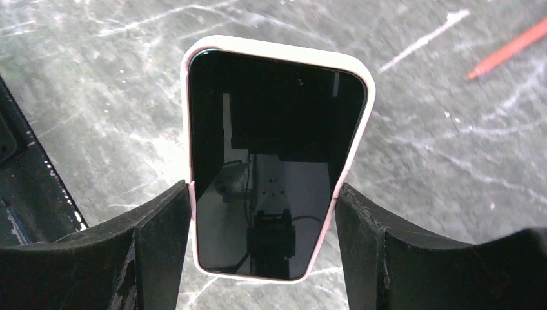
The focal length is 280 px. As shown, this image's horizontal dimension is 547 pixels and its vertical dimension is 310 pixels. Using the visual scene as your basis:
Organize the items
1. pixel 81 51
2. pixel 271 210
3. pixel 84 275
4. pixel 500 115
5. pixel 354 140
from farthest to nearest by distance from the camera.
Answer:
pixel 81 51 → pixel 500 115 → pixel 271 210 → pixel 354 140 → pixel 84 275

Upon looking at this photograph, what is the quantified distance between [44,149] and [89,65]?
0.336 feet

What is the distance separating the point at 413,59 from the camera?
0.263 meters

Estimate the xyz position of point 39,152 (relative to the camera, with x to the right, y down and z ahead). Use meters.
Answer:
(-0.256, -0.001, 0.296)

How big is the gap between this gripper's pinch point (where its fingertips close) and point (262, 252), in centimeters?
4.0

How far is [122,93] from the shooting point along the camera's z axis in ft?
0.949

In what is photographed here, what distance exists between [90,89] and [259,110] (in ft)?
0.878

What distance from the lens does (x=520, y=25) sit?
25.5cm

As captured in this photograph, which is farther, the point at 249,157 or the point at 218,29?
the point at 218,29

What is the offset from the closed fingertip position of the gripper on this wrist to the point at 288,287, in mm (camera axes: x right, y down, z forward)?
(15, 111, 120)

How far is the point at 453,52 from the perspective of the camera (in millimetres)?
260

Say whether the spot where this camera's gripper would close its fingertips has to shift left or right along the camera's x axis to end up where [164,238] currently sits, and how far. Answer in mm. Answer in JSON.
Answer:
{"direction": "left", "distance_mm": 36}

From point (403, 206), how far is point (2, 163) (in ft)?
1.354

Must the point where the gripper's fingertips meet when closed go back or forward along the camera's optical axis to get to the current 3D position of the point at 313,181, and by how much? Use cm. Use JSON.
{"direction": "back", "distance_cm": 1.9}

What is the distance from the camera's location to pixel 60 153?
0.295 m

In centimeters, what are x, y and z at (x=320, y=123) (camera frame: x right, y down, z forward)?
(1.7, -1.2, 11.4)

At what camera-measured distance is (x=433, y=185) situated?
260 mm

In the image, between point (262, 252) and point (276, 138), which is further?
point (262, 252)

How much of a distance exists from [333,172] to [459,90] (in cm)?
20.7

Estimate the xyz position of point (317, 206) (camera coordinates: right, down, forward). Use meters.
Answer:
(0.019, 0.026, 0.139)

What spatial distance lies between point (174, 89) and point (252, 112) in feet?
0.664

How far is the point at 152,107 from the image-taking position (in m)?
0.286

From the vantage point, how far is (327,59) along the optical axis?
0.328ft

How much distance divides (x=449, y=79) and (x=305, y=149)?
0.214 meters

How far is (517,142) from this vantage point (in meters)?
0.254

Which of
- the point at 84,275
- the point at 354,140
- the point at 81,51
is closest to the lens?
the point at 84,275

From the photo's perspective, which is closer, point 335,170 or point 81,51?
point 335,170
